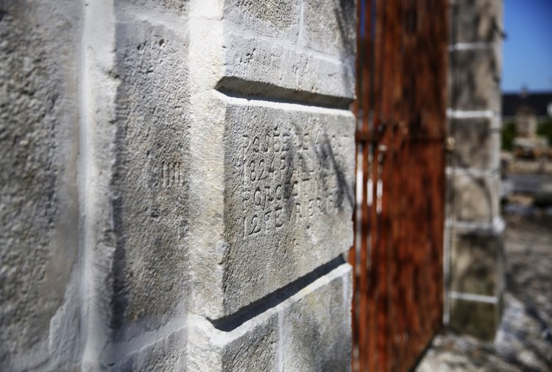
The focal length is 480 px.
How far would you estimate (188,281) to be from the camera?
41.8 inches

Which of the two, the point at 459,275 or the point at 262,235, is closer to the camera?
the point at 262,235

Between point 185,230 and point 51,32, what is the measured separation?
47 cm

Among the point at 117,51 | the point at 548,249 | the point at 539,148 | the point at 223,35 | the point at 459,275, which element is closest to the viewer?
the point at 117,51

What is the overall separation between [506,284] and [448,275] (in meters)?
1.98

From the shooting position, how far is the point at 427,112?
11.8ft

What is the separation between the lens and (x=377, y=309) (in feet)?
8.84

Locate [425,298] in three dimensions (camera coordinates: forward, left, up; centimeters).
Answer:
(372, -116, -87)

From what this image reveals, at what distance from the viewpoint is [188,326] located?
1.07 meters

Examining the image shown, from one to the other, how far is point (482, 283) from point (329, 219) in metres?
3.27

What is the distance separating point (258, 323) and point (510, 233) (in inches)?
359

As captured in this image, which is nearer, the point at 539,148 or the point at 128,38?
the point at 128,38

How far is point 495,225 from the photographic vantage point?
420 cm

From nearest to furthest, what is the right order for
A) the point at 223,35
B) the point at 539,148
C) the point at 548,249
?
1. the point at 223,35
2. the point at 548,249
3. the point at 539,148

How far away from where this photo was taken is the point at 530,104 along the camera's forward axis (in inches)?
1984

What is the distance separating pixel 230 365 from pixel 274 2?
34.1 inches

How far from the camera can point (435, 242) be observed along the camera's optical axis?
391 cm

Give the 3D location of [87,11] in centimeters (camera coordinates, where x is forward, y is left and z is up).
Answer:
(85, 33, 31)

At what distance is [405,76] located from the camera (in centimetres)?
300

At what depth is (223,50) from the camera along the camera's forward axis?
101 cm

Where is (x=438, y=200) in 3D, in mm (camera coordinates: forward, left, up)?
(3996, -1348, -122)

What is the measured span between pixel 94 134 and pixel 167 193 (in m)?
0.20
